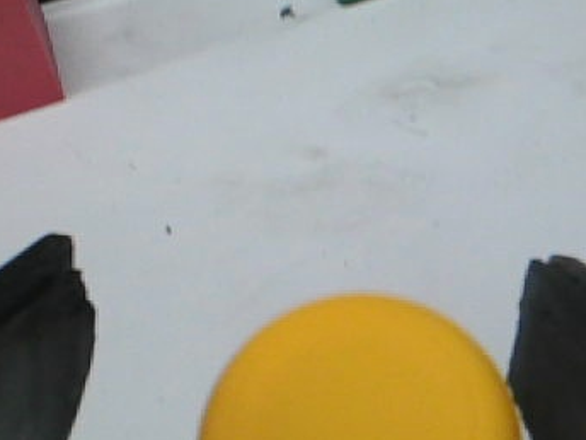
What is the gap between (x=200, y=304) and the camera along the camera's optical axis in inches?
8.45

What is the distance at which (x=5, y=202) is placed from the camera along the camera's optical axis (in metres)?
0.251

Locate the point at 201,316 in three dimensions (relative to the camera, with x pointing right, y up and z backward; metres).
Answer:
(-0.022, -0.023, -0.212)

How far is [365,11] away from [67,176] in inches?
4.78

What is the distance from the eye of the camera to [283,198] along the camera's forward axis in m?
0.237

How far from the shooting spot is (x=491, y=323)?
199mm

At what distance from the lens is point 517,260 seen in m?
0.211

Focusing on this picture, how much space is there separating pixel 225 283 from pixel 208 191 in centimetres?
3.5

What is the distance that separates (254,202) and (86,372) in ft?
0.436

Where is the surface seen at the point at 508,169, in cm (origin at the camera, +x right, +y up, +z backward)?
(6.0, 1.4, -23.3)

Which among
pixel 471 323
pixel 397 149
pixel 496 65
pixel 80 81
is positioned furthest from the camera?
pixel 80 81

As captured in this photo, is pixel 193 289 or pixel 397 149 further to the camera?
pixel 397 149

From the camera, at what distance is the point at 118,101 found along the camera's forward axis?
279 millimetres

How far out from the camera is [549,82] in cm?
25.7

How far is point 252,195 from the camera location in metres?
0.239

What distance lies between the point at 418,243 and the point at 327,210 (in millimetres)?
28

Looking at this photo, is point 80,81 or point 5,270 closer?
point 5,270

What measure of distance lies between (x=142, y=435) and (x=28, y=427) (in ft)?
0.328

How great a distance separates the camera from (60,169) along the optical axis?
0.259 meters

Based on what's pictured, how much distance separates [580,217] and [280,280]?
79mm

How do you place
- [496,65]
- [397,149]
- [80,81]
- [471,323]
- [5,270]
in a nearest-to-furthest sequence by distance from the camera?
[5,270]
[471,323]
[397,149]
[496,65]
[80,81]

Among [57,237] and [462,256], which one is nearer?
[57,237]

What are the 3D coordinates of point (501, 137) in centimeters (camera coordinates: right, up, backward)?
(6.1, 2.4, -24.3)
